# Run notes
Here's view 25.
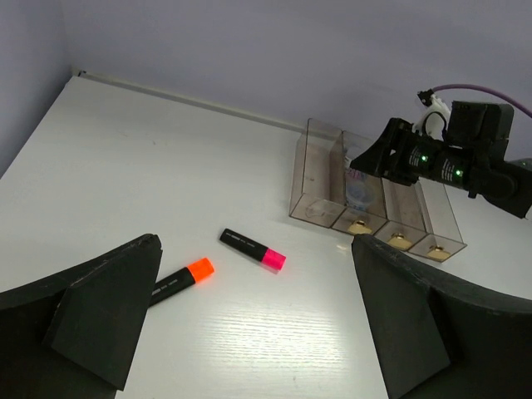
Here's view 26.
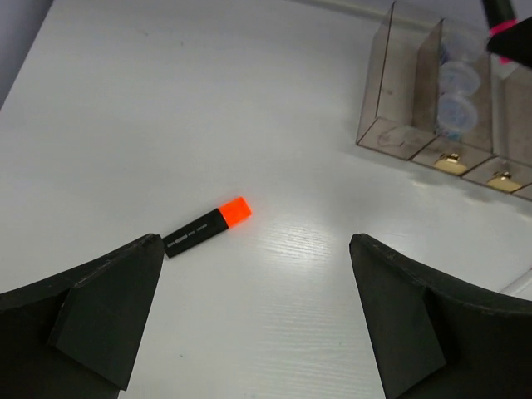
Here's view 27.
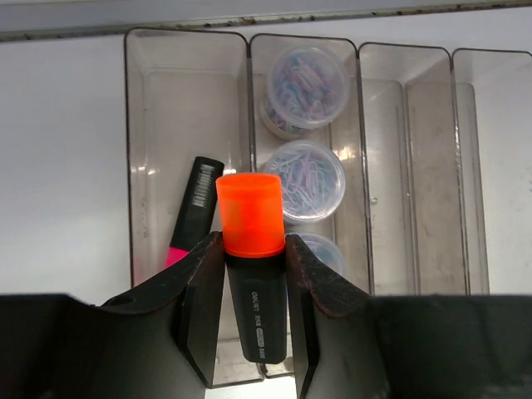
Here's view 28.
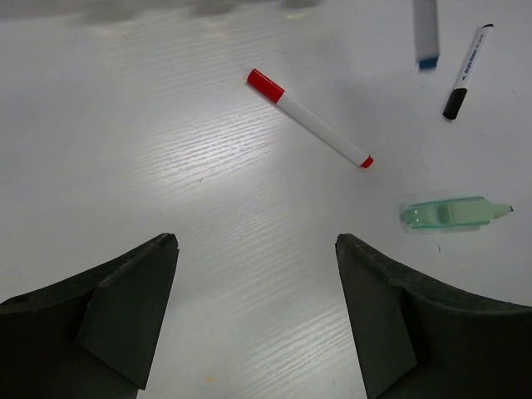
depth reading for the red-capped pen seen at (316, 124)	27.0 cm
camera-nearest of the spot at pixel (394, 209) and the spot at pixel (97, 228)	The spot at pixel (97, 228)
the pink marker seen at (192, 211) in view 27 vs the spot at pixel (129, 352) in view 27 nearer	The spot at pixel (129, 352) in view 27
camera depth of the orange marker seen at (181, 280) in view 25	42.6 cm
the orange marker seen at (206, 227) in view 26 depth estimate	35.6 cm
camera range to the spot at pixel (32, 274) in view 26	32.6 cm
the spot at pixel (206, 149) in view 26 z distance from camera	40.5 cm
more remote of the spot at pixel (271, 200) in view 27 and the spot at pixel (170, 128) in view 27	The spot at pixel (170, 128) in view 27
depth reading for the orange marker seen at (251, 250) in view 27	13.1 cm
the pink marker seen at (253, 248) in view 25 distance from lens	49.1 cm
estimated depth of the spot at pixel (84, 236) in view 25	43.7 cm
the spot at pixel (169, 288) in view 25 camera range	41.6 cm
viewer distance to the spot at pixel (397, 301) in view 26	9.8 cm
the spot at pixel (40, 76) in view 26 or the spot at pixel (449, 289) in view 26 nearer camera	The spot at pixel (449, 289) in view 26
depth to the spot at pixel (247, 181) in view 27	13.2 cm
